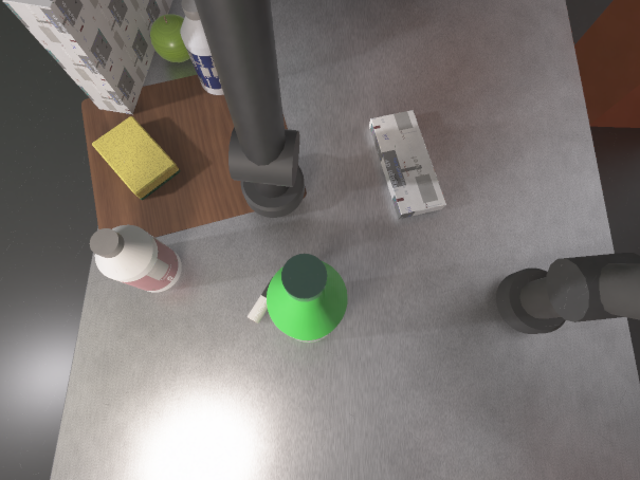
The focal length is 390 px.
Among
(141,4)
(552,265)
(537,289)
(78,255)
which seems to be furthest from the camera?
(78,255)

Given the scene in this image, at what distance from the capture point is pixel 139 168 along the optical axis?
1.866 feet

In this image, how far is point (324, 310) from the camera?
322mm

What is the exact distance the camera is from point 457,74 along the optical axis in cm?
65.4

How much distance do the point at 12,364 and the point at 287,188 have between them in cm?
118.6

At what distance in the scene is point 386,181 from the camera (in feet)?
1.961

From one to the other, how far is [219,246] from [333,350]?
0.220 meters

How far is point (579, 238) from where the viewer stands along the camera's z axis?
0.579m

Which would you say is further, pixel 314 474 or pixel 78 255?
pixel 78 255

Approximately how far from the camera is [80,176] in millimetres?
1363

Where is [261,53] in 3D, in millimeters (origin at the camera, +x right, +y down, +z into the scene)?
(-45, -146, 302)

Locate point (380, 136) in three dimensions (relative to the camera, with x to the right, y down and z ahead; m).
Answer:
(0.093, -0.160, 0.596)

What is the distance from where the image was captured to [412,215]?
0.578 m

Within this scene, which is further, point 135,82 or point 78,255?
point 78,255

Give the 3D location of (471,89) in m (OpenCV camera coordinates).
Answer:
(0.255, -0.254, 0.647)

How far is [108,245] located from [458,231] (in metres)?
0.463

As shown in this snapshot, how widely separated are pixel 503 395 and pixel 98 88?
2.337 ft

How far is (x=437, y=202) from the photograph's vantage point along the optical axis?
0.568 m

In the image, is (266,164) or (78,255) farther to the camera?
(78,255)

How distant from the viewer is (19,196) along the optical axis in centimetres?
133.9

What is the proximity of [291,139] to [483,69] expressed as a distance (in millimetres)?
414

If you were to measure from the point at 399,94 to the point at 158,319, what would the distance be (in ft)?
1.677

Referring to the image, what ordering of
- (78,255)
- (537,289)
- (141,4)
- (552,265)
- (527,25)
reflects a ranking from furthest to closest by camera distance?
1. (78,255)
2. (527,25)
3. (141,4)
4. (537,289)
5. (552,265)
